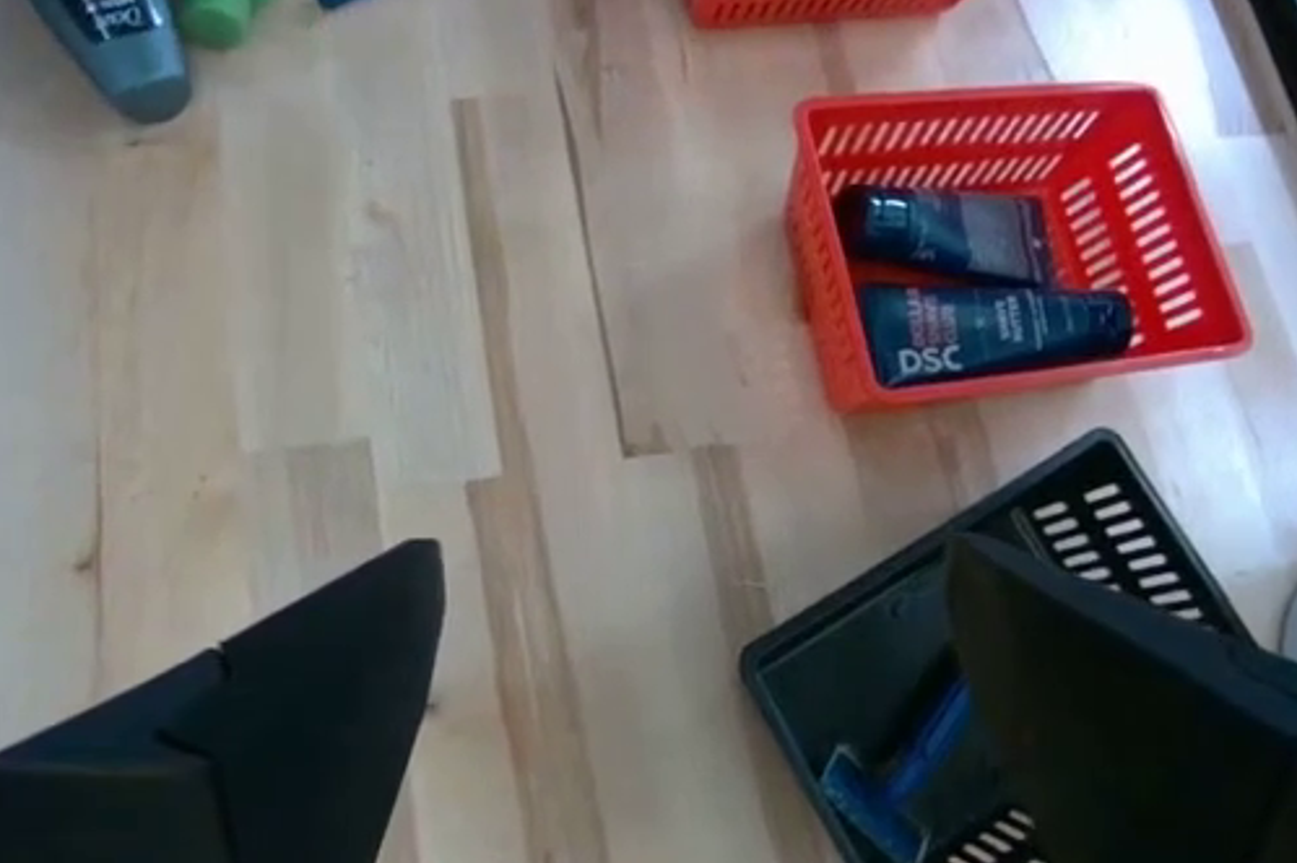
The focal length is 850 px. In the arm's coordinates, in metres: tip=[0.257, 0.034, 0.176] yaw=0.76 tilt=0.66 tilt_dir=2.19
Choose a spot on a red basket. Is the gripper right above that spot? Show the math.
Red basket: at (1072, 146)
Where the gripper would land: (605, 653)
Error right in the image: about 0.187 m
Error up in the image: about 0.201 m
Image right, in the arm's axes = (cos(yaw), sin(yaw)) = (cos(0.76), sin(0.76)) = (0.725, 0.689)
Image up, in the arm's axes = (-sin(yaw), cos(yaw)) = (-0.689, 0.725)
Move = error right * image right + error up * image up = 0.187 * (0.725, 0.689) + 0.201 * (-0.689, 0.725) = (-0.003, 0.275) m
Target = tip + move = (0.257, 0.034) + (-0.003, 0.275) = (0.254, 0.309) m
Length of the move = sqrt((-0.003)^2 + 0.275^2) = 0.275 m
Lined up (within 0.02 m)? 0.275 >= 0.02, so no
